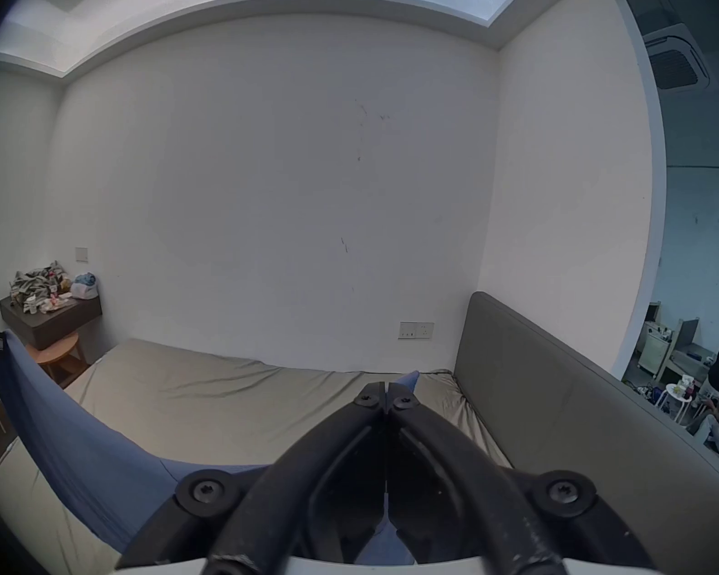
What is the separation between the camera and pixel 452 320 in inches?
50.30

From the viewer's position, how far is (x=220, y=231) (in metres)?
1.107

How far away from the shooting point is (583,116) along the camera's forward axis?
1.572 ft

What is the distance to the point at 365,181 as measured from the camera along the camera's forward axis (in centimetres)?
107.8

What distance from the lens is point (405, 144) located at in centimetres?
103.4

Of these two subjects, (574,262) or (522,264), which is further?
(522,264)

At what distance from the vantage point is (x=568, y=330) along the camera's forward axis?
617 millimetres

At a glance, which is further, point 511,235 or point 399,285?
point 399,285

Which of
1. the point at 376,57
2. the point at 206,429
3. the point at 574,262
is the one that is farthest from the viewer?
the point at 376,57

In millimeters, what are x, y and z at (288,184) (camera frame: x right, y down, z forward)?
(-326, -452, 1070)

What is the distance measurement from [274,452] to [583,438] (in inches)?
37.48

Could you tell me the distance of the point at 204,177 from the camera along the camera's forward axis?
1.032 m

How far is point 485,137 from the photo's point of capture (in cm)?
101.6

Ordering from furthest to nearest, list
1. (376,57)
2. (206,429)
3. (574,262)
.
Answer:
(376,57), (206,429), (574,262)

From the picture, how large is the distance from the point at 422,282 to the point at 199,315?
1164mm

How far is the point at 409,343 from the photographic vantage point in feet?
4.278

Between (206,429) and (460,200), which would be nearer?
(206,429)

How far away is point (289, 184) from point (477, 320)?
1.053 metres

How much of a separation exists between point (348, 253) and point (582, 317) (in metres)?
0.956

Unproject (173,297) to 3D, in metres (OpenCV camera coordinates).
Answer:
(-1.009, 0.064, 1.178)

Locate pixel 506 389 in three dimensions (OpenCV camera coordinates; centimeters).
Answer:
(53.9, 39.2, 81.6)

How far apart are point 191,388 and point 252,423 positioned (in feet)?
1.233

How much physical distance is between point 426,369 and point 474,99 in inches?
57.05
